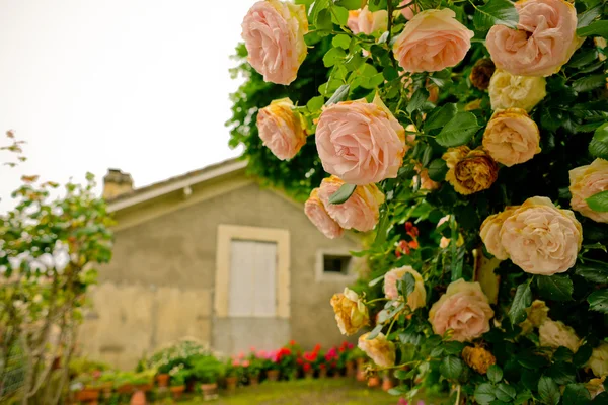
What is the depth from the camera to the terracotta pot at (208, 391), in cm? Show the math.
Edges: (200, 387), (217, 387)
Real size across the line of sight ≈ 27.2 cm
Apparent size = 217 - 200 = 17 px
Focal length ≈ 370 px
Distance from the camera = focal length · real size / apparent size = 370 · 27.2 / 17 = 592.0 cm
